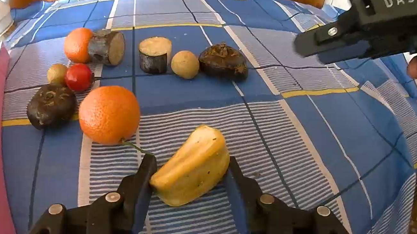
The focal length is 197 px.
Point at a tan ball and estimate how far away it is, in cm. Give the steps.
Position in the image: (185, 65)
Edges: (171, 65), (199, 65)
Size in pixels = 199 − 171 = 28 px
Actual size ≈ 2.6 cm
Distance from the camera = focal length × actual size / size in pixels = 197 × 2.6 / 28 = 18.3 cm
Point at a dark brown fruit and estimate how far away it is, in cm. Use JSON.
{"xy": [51, 106], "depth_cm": 11.5}
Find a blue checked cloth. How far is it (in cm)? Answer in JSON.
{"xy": [285, 142], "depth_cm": 13.9}
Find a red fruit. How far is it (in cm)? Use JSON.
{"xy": [79, 77], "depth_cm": 14.7}
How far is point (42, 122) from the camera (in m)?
0.112
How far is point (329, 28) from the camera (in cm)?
10.1
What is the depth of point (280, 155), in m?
0.131
